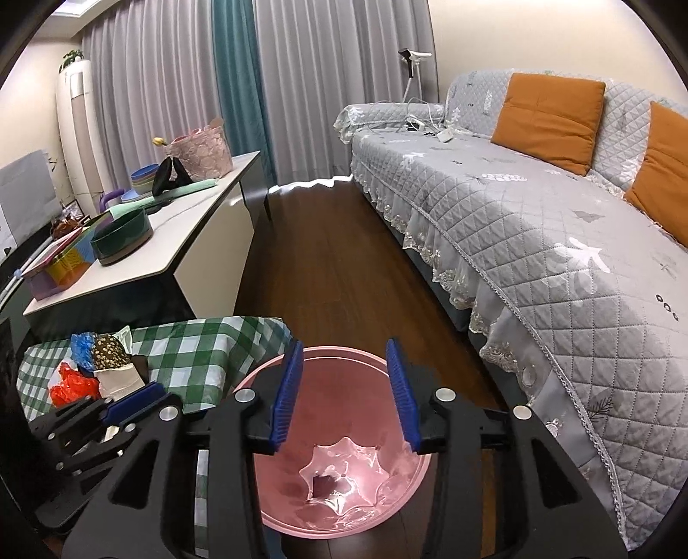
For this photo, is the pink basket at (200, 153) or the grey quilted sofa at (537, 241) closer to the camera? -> the grey quilted sofa
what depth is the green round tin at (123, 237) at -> 14.0in
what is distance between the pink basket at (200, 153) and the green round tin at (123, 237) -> 19.0in
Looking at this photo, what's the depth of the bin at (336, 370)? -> 14.1in
